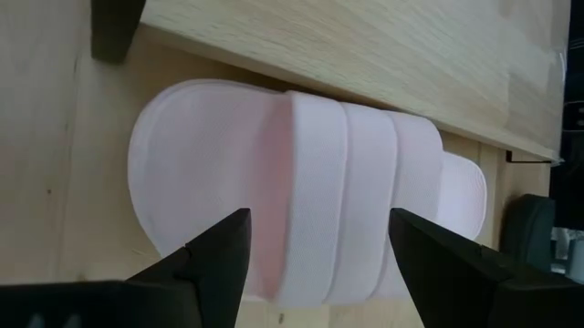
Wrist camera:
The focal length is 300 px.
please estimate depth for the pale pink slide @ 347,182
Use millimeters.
It's roughly 120 millimeters from the lens.
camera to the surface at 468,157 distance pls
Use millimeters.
About 288 millimeters from the camera.
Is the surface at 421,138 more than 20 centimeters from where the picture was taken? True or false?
false
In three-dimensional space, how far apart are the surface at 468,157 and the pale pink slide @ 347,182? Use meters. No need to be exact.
About 0.23 meters, straight-line.
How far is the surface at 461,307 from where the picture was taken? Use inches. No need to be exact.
The camera is 3 inches from the surface at 461,307.
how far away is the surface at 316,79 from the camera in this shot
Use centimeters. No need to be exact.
The surface at 316,79 sits about 12 centimeters away.
